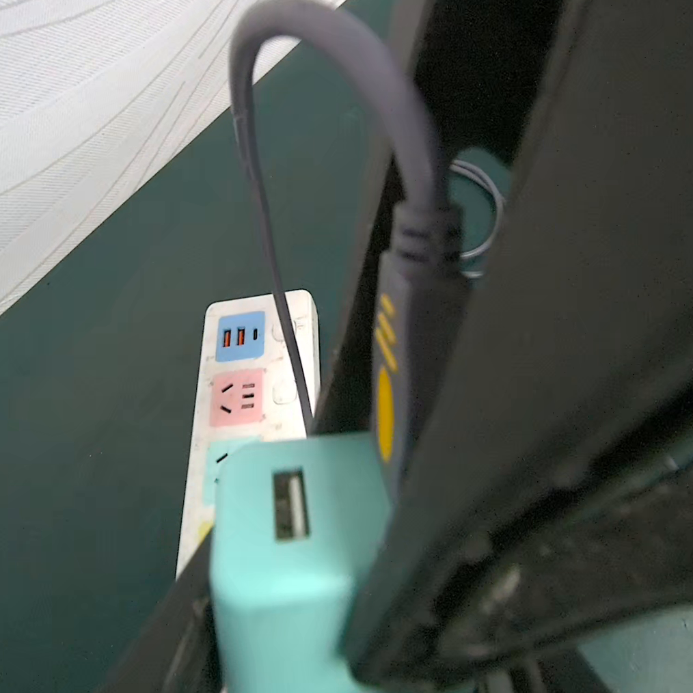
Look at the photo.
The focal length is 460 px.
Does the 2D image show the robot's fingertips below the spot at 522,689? No
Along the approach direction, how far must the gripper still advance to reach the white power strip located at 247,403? 16.7 centimetres
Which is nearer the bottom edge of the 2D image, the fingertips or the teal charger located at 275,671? The teal charger located at 275,671
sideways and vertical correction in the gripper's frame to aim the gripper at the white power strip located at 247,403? Left: 5.1 centimetres and down: 10.2 centimetres
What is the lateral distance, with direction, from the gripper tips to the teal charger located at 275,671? Left: 0.8 centimetres
